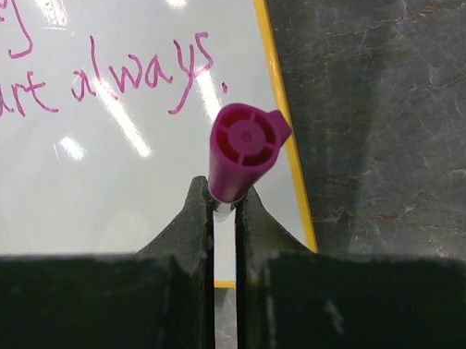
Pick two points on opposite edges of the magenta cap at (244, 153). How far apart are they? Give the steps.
Actual size ≈ 1.2 cm
Endpoints: (211, 134), (270, 168)
Size in the image = √((270 - 211)² + (168 - 134)²) = 68 px
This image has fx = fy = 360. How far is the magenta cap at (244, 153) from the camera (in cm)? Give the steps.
Distance = focal length × actual size / size in the image = 360 × 1.2 / 68 = 6.4 cm
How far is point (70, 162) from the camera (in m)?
0.28
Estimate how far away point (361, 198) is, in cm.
27.4
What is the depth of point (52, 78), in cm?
25.8
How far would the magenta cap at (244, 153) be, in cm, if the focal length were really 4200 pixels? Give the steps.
Distance = focal length × actual size / size in the image = 4200 × 1.2 / 68 = 74.1 cm
